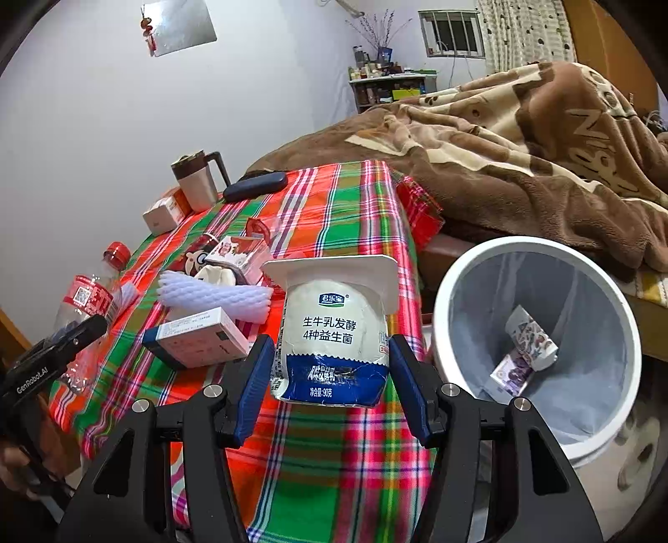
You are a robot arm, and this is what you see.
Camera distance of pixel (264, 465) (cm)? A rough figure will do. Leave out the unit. 15
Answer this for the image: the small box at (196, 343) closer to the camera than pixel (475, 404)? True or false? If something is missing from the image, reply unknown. false
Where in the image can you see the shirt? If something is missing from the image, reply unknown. unknown
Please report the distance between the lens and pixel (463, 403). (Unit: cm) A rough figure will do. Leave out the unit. 7
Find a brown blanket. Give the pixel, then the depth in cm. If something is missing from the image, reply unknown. (522, 146), 54 cm
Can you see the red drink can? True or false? false
